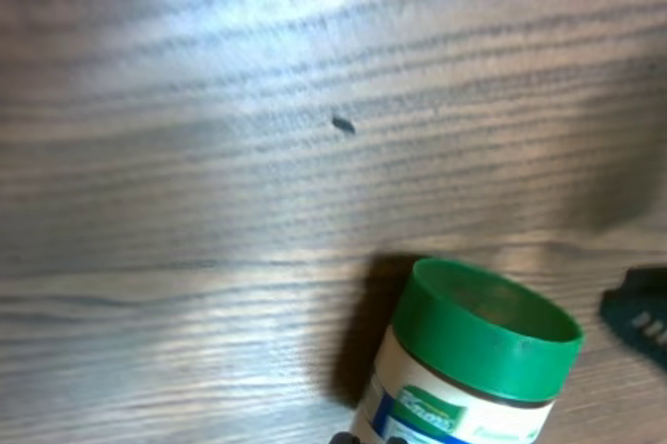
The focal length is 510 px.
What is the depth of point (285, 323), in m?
0.196
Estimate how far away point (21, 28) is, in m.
0.129
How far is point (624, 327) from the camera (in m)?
0.202
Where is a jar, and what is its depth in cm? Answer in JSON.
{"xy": [482, 341], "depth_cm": 15.8}
